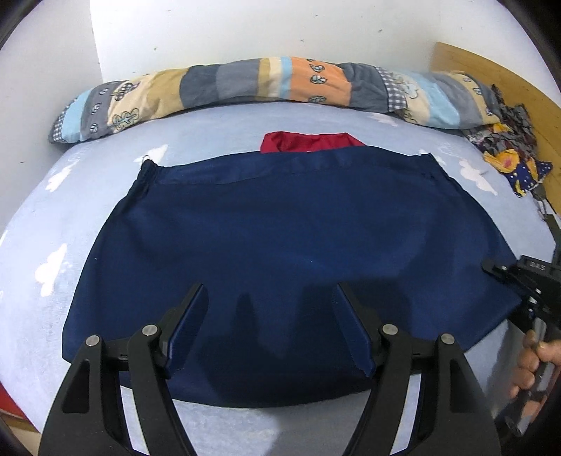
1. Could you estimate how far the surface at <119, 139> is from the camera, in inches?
19 in or so.
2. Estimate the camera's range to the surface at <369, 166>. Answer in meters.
It's 0.26 m away.
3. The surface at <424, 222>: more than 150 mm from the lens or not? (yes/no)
yes
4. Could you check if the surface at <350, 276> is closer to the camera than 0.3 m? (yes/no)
yes
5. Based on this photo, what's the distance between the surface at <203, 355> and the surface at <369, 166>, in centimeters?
It comes to 29 cm.
